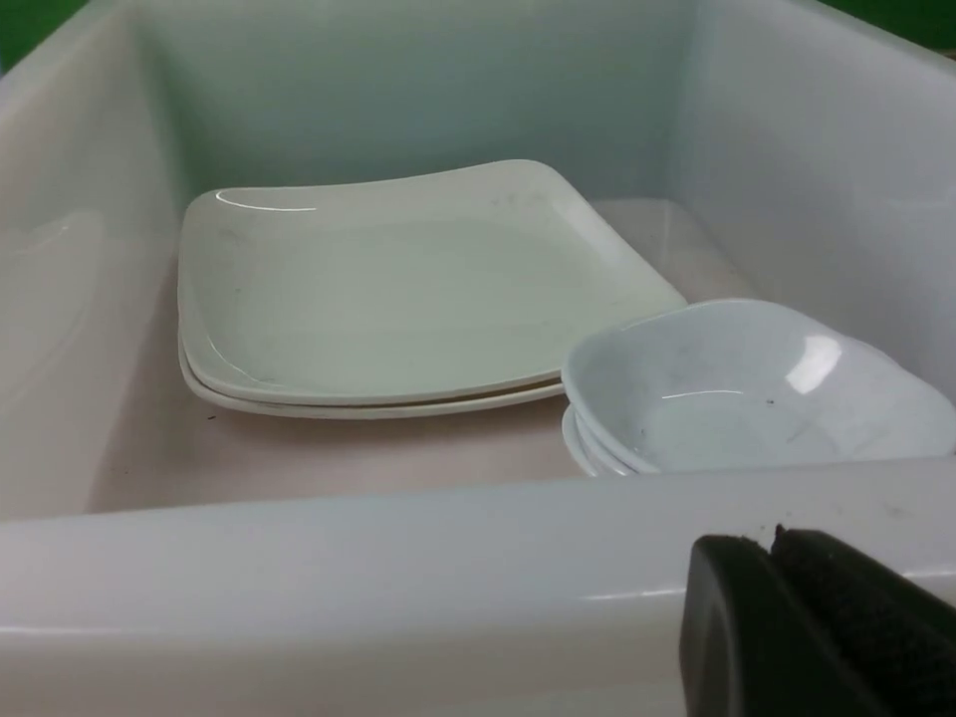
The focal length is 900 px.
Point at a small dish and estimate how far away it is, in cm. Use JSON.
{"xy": [717, 386], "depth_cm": 36.6}
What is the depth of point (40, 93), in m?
0.352
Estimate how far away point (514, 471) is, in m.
0.374
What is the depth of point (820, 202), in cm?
42.3
